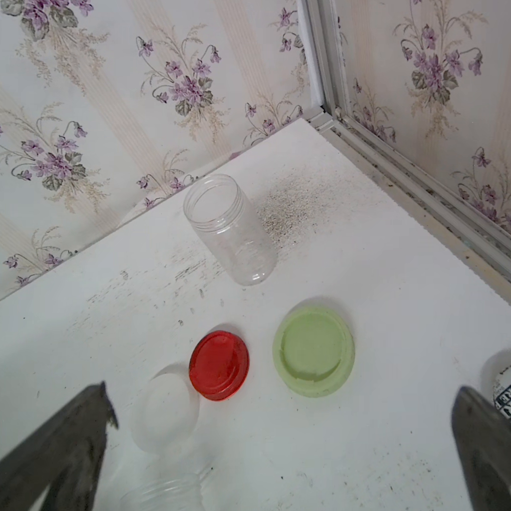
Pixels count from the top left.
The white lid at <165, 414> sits 30.0 centimeters from the gripper's fingertips.
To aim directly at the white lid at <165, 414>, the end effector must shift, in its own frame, down.
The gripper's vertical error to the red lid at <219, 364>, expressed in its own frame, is 19.6 centimeters down.
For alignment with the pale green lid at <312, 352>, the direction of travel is right.
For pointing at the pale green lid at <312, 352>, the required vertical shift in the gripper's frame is down.
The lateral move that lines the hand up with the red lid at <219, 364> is 6.1 centimeters left.
